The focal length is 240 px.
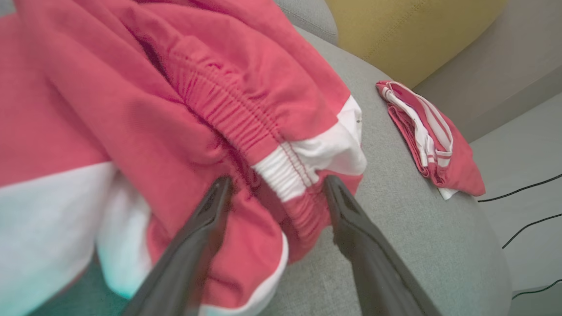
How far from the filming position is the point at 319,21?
1.780 ft

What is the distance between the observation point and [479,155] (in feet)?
2.651

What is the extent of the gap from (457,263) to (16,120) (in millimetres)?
361

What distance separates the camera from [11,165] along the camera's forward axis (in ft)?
0.214

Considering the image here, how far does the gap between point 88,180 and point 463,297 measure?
0.330 m

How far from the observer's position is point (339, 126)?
11.2 centimetres

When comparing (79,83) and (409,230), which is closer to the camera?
(79,83)

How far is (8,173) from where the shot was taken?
6.4 centimetres

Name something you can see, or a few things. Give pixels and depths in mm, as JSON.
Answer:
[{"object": "waistband", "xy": [281, 172], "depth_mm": 96}]

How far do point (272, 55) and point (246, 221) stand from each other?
73mm

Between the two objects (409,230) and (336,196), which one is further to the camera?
(409,230)

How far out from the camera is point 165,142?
9.0cm

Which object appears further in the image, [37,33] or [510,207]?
[510,207]

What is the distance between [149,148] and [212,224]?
0.124ft

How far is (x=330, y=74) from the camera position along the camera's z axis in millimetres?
165

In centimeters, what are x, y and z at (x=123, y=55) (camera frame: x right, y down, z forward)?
(-5.9, -3.9, 8.8)

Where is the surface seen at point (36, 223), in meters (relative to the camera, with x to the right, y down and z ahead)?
(-0.072, 0.019, 0.066)

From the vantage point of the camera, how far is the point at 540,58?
55.9cm
